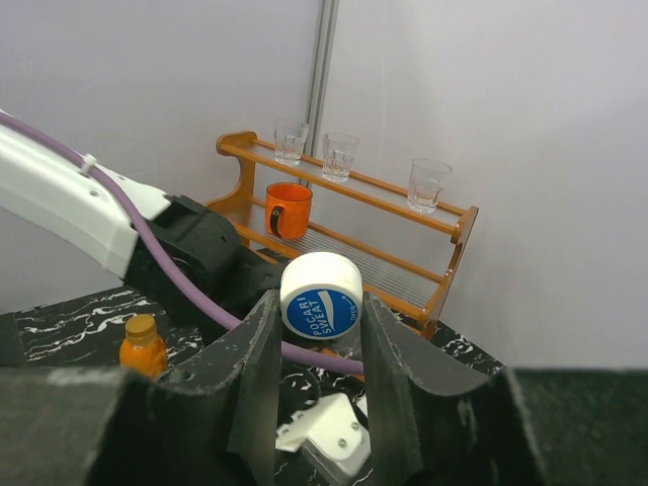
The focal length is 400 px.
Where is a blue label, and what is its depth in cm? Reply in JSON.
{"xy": [322, 313], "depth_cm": 13.0}
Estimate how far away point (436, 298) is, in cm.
62.9
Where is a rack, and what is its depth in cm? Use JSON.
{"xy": [415, 291], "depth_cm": 68.4}
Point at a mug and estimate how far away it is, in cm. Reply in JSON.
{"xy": [289, 199], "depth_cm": 77.6}
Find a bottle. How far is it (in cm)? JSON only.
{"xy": [143, 351], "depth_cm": 55.9}
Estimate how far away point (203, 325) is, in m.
0.30
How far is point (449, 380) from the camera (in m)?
0.07
